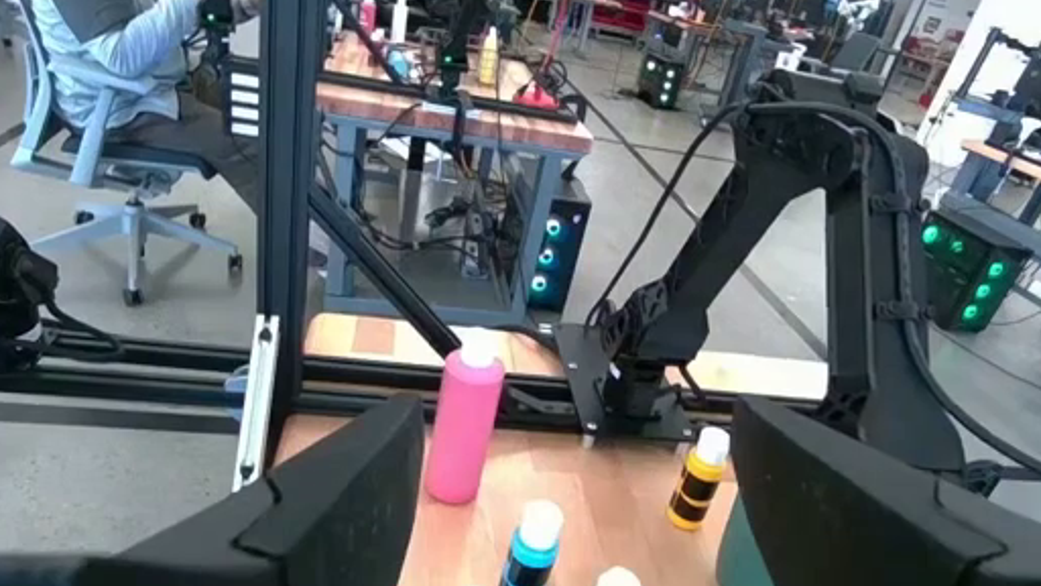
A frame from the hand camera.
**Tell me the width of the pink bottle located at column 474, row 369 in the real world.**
48 millimeters.

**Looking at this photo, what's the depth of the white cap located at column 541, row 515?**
456 millimeters.

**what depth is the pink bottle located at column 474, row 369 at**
521 millimeters.

